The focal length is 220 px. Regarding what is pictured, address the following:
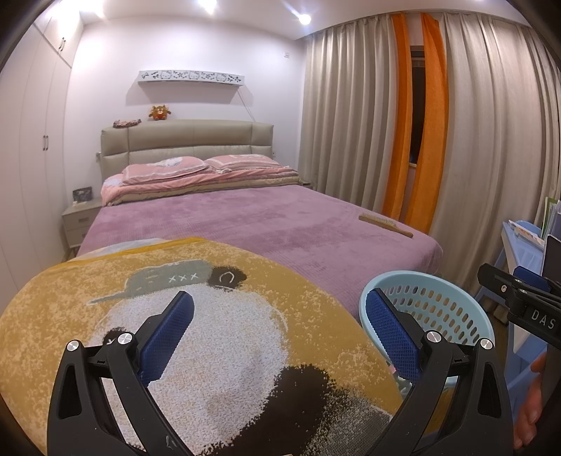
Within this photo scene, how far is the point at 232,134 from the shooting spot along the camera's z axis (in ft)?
6.934

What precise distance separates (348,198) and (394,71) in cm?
145.4

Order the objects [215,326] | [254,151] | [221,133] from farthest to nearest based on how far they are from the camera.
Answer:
1. [254,151]
2. [221,133]
3. [215,326]

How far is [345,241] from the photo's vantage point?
92.3 centimetres

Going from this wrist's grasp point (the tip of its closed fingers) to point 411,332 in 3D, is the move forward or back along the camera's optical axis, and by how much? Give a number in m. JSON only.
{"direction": "back", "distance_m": 0.063}

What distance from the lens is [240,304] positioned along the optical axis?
0.831 ft

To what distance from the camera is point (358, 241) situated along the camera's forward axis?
92.6 centimetres

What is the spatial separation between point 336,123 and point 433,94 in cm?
112.9

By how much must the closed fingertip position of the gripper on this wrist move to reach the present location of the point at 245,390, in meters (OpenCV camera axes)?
(-0.030, 0.105, 0.020)

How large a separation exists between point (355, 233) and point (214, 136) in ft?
5.762

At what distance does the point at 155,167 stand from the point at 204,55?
1.462 m

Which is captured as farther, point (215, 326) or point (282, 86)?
point (282, 86)

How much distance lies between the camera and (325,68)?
2.027 meters

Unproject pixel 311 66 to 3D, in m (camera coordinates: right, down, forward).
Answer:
(0.408, -2.151, 2.169)

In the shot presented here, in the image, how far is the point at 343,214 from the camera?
129.3 centimetres

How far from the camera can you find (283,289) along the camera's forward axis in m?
0.283

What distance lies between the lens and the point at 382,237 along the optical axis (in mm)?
988

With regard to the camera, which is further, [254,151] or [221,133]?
[254,151]

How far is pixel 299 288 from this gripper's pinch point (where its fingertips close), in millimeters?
164

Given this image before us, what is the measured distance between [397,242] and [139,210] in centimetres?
145.3

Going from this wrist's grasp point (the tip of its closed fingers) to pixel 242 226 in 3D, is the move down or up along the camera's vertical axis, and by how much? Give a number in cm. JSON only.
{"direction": "up", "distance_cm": 6.2}

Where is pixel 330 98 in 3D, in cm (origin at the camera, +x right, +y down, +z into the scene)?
(57.6, -152.6, 208.4)

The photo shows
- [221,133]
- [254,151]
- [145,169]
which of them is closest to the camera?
[145,169]

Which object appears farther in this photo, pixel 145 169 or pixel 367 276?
pixel 145 169

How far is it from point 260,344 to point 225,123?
2325mm

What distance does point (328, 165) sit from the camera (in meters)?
2.374

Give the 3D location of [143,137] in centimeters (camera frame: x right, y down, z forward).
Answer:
(-129.2, -89.0, 159.1)
